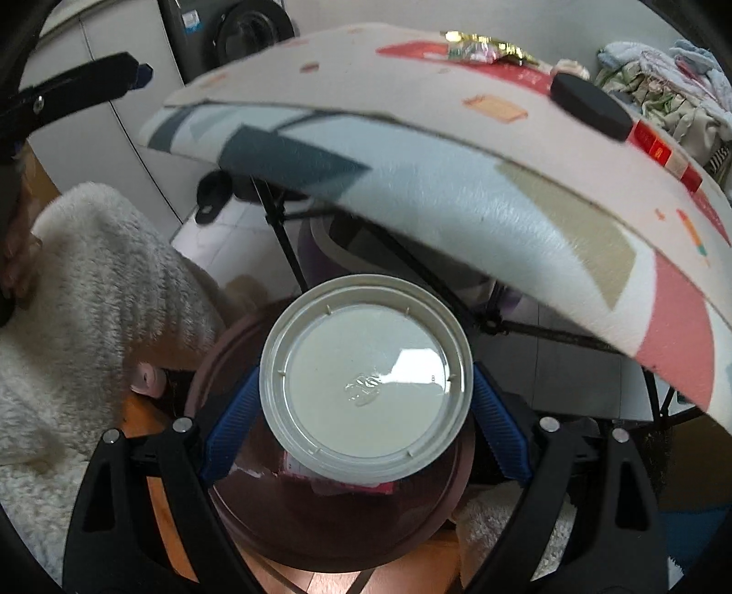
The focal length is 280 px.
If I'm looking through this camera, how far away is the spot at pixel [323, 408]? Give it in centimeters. around 10.9 centimeters
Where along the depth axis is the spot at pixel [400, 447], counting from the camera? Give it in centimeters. around 9.7 centimeters
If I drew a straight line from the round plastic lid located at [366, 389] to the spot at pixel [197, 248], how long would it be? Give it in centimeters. around 88.4 centimeters
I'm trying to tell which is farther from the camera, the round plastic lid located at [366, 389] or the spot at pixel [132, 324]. the spot at pixel [132, 324]
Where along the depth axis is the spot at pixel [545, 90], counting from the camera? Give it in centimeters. around 19.8 centimeters
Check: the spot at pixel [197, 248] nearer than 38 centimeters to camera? no
